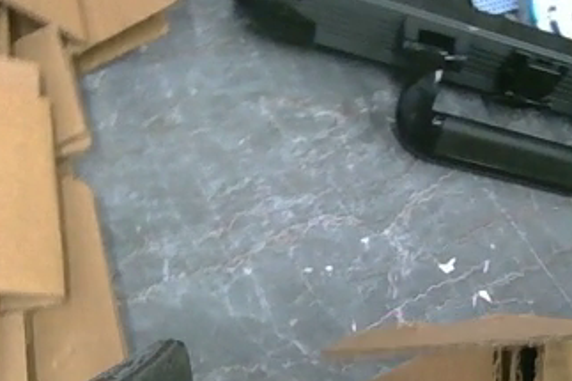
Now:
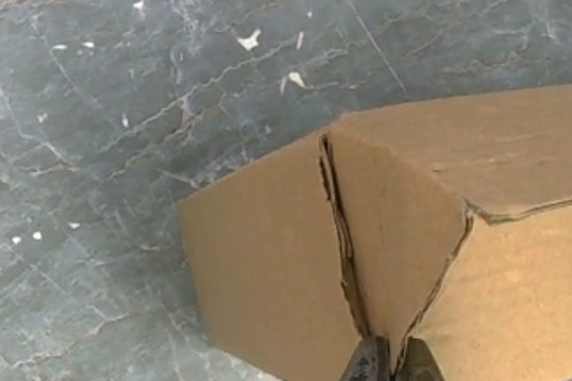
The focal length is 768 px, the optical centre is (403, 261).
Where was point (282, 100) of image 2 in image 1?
[474, 311]
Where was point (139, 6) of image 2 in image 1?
[365, 240]
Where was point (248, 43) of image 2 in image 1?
[447, 268]
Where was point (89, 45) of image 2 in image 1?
[329, 268]
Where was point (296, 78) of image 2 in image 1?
[485, 295]
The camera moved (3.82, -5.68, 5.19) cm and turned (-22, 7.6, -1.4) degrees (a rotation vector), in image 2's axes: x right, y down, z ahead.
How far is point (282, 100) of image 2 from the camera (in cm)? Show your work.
Match in image 1: (474, 311)
Lens distortion: small
Without the rotation = (474, 311) rotated by (22, -7.6, 1.4) degrees = (374, 8)
Shift in x = 374 - 282 = 92 px
Pixels from centre = 374 - 403 = -29 px
Depth = (focal length * move right - pixels from centre * move ahead) / shift = (768 * 3.82 - (-29) * 5.19) / 92 = (2933.76 - (-150.51)) / 92 = 3084.27 / 92 = 33.5 cm
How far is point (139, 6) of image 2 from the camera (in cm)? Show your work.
Match in image 1: (365, 240)
Lens distortion: small
Without the rotation = (365, 240) rotated by (22, -7.6, 1.4) degrees = (256, -80)
Shift in x = 256 - 139 = 117 px
Pixels from centre = 256 - 403 = -147 px
Depth = (focal length * move right - pixels from centre * move ahead) / shift = (768 * 3.82 - (-147) * 5.19) / 117 = (2933.76 - (-762.93)) / 117 = 3696.69 / 117 = 31.6 cm
